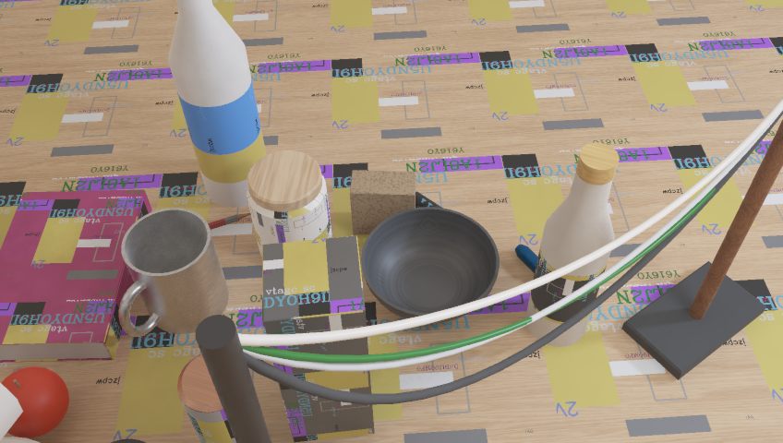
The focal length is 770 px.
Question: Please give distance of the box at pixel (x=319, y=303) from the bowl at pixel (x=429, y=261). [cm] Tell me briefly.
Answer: Close to 28.2 centimetres.

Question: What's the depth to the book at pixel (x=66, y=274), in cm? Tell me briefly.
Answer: It's roughly 77.8 centimetres from the lens.

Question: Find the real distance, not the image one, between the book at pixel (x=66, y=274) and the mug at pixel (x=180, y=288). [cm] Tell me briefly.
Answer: About 14.8 centimetres apart.

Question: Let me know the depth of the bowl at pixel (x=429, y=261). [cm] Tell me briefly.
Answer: About 81.7 centimetres.

